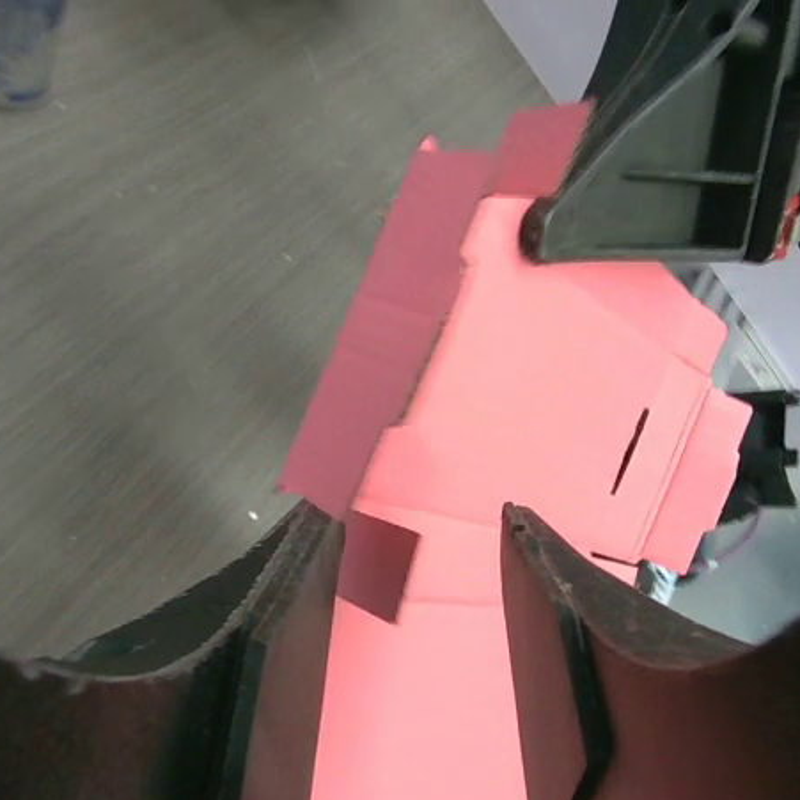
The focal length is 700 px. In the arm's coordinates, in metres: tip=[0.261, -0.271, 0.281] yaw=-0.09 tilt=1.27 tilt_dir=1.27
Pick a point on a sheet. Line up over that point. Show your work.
Sheet: pixel (556, 373)
Going straight down, the gripper lands at: (131, 604)
Gap right in the picture ≈ 0.059 m
Gap up in the picture ≈ 0.051 m
Picture right, in the arm's axes = (cos(yaw), sin(yaw)) = (cos(-0.09), sin(-0.09)) = (0.996, -0.090)
Picture up, in the arm's axes = (-sin(yaw), cos(yaw)) = (0.090, 0.996)
Move = gap right × picture right + gap up × picture up = 0.059 × (0.996, -0.090) + 0.051 × (0.090, 0.996) = (0.063, 0.045) m
Goal = tip + move = (0.261, -0.271) + (0.063, 0.045) = (0.324, -0.226) m
Length of the move = √(0.063² + 0.045²) = 0.077 m
Lined up before moving (within 0.02 m)? 0.077 ≥ 0.02, so no
